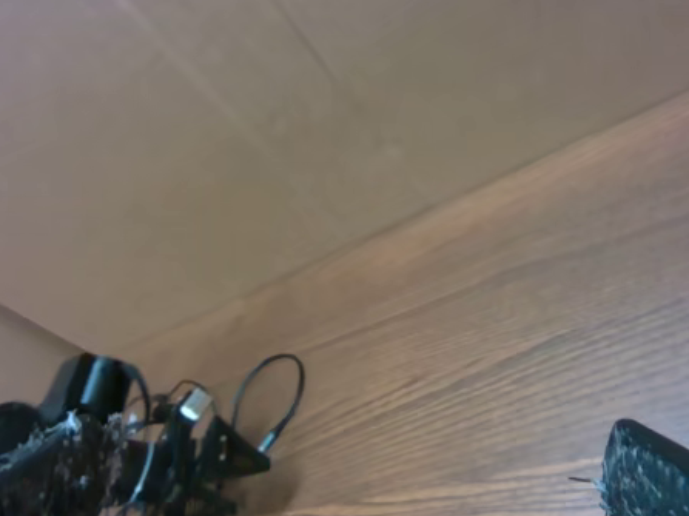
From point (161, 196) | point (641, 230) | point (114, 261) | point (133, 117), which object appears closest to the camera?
point (641, 230)

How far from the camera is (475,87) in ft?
1.875

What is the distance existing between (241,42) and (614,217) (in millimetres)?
448

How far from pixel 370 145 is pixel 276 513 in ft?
1.491

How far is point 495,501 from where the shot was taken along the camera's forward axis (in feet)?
1.396

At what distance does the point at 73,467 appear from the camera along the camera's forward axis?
0.083 meters

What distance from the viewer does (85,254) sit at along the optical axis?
0.845 metres

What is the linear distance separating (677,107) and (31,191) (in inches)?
34.11

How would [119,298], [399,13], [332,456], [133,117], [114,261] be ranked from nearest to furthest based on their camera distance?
1. [399,13]
2. [332,456]
3. [133,117]
4. [114,261]
5. [119,298]

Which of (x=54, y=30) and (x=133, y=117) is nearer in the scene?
(x=54, y=30)

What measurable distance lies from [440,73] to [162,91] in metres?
0.333

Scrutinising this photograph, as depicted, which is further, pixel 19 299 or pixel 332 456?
pixel 19 299

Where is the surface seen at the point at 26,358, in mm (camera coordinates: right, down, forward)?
(-655, 207, 1052)

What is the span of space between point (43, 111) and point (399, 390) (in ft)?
1.858

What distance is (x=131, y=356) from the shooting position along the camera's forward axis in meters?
1.025

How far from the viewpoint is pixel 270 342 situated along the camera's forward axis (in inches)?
29.97

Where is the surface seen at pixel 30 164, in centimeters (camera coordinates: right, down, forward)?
(-44.0, -13.2, 71.4)

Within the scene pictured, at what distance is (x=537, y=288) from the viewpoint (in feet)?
1.718

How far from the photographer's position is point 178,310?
937 millimetres

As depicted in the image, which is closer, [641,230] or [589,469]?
[589,469]

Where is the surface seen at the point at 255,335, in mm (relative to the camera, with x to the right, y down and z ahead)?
(-140, 122, 796)

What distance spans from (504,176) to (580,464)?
0.377 meters

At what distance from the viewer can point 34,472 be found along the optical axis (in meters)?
0.074
